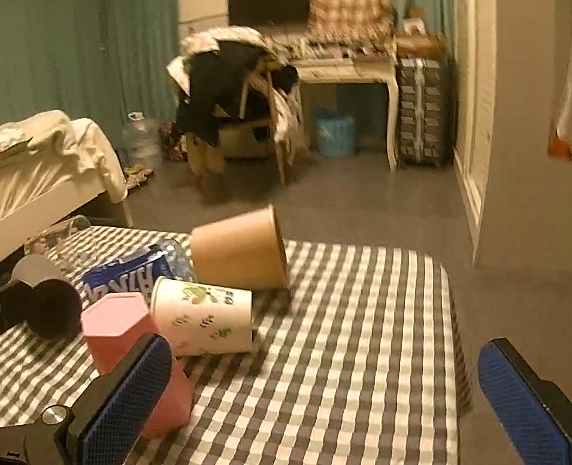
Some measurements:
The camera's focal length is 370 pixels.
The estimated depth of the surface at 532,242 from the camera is 110.6cm.
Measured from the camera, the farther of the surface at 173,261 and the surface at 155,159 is the surface at 155,159.
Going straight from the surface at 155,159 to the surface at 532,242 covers 262.3cm.
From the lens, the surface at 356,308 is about 34.8cm away.
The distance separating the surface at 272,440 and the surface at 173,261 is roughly 19.1cm.
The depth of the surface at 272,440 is 22.7cm.
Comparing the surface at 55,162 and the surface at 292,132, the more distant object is the surface at 292,132.
